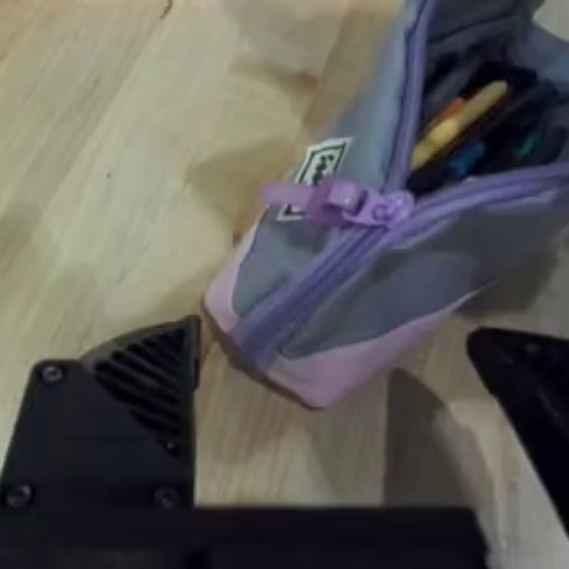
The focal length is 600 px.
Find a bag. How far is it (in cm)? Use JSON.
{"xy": [368, 253], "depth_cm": 18.9}
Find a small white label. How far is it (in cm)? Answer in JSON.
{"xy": [325, 154], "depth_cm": 23.1}
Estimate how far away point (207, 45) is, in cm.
32.0
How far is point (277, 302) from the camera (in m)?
0.209
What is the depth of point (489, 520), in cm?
24.2
